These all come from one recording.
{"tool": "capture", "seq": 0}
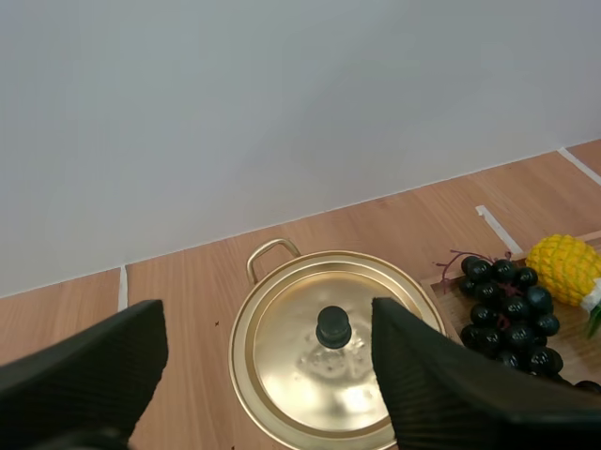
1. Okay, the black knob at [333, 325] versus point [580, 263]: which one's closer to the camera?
the black knob at [333, 325]
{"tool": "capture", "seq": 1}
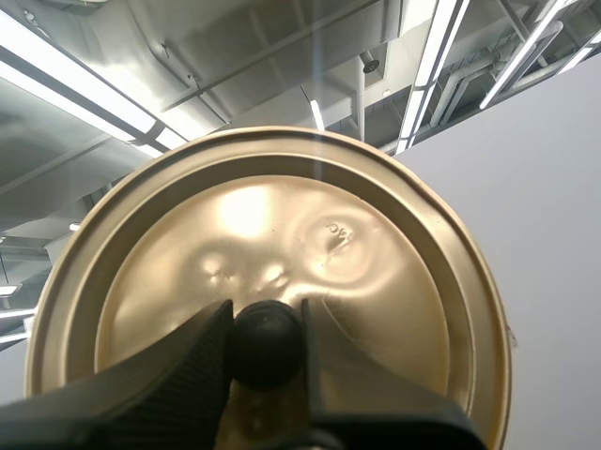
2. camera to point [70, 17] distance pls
1479 mm
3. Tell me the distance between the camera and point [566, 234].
442 mm
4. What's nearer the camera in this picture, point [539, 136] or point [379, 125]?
point [539, 136]
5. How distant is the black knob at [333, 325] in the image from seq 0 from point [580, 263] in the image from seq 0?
230 mm
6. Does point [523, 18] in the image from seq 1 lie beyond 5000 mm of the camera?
nope
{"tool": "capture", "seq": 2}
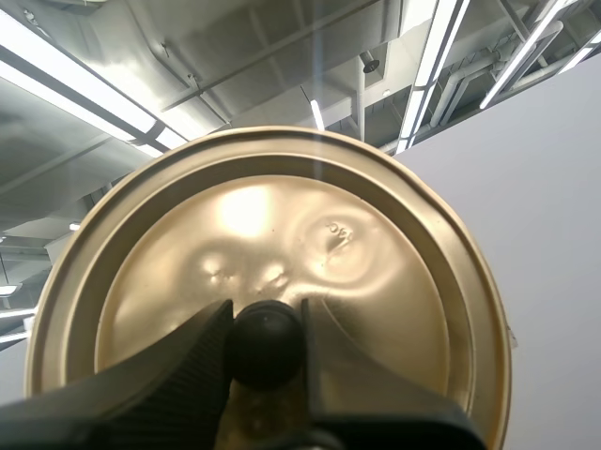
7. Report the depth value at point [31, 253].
3179 mm
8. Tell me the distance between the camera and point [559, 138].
494 mm
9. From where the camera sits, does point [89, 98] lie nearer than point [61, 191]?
yep
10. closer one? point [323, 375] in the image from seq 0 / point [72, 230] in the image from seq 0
point [323, 375] in the image from seq 0
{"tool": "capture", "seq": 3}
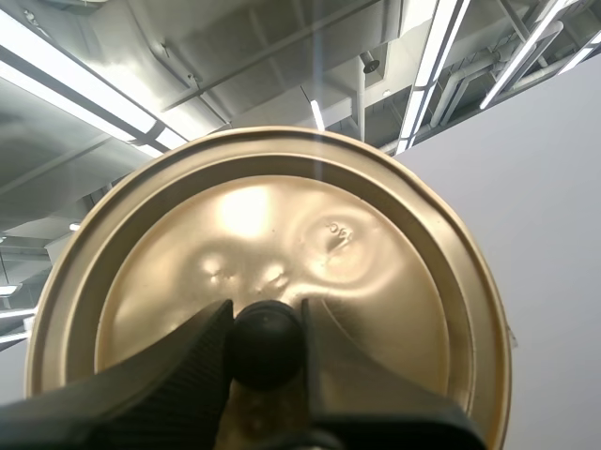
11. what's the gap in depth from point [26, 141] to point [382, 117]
1647 mm
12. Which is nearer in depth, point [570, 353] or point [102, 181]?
point [570, 353]
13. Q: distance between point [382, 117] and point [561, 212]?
3296 mm
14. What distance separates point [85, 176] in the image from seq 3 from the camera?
2364 mm
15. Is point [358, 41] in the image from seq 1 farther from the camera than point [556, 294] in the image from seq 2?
yep
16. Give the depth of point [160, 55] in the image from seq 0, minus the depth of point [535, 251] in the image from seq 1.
-152 mm
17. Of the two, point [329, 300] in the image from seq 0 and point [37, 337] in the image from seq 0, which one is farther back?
point [37, 337] in the image from seq 0
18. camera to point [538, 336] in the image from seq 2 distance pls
415 mm
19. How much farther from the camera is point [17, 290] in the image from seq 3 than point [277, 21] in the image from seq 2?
1249 mm
